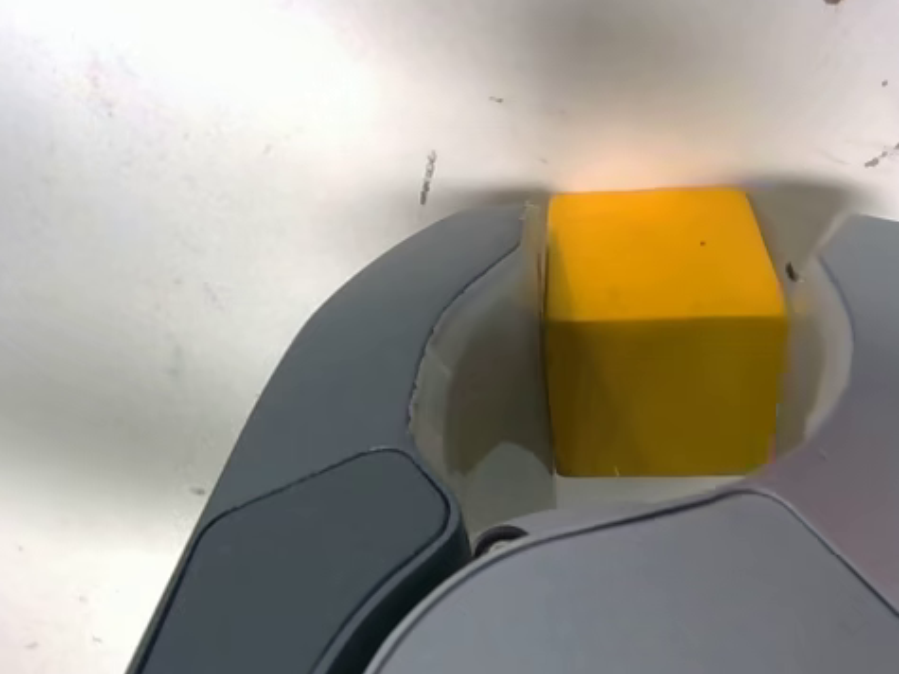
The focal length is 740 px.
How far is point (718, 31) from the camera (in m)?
0.13
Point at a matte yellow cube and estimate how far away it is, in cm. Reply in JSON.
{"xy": [667, 309], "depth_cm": 11.7}
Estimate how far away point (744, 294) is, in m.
0.12
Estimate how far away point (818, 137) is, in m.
0.14
